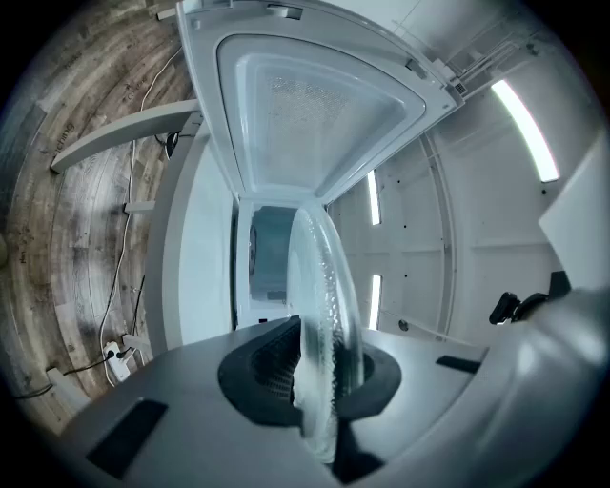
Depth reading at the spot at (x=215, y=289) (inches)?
10.1
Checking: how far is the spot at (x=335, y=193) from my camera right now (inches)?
12.9
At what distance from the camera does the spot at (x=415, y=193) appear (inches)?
85.1
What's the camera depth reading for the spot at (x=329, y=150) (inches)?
7.9
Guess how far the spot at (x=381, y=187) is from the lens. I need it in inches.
115.6
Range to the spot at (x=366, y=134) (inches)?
6.4
